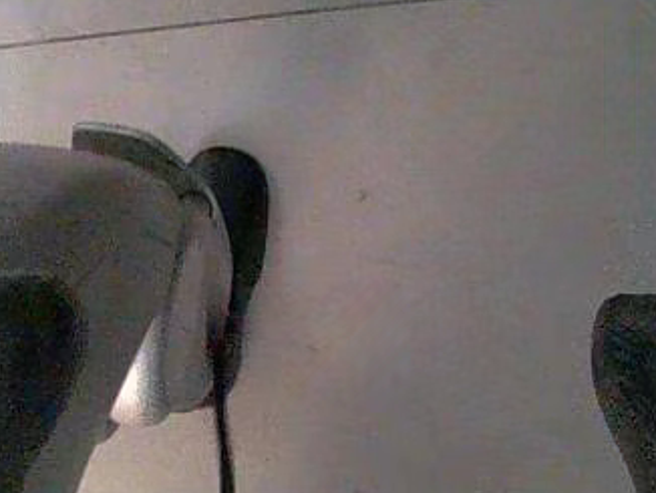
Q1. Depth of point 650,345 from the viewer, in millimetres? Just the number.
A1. 88

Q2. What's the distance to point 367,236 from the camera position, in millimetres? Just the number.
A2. 610

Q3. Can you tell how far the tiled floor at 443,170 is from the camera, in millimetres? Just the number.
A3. 602

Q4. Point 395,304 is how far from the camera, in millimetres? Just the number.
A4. 619

